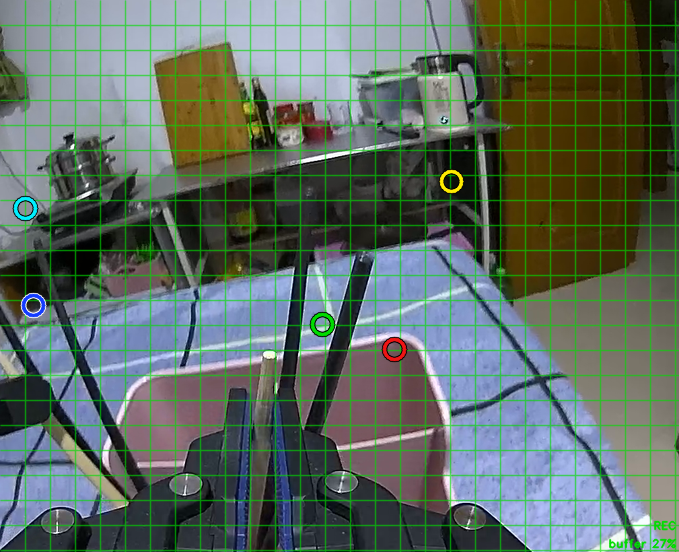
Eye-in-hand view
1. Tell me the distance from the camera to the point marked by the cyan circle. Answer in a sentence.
It's 135 centimeters away.
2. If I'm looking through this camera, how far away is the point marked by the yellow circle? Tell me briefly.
About 159 centimeters.
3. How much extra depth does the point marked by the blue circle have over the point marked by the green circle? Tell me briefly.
About 80 centimeters.
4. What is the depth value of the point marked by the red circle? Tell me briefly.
Close to 20 centimeters.
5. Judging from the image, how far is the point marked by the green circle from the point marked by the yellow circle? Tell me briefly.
approx 130 centimeters
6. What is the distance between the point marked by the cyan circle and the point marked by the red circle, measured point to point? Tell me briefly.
Estimated: 178 centimeters.
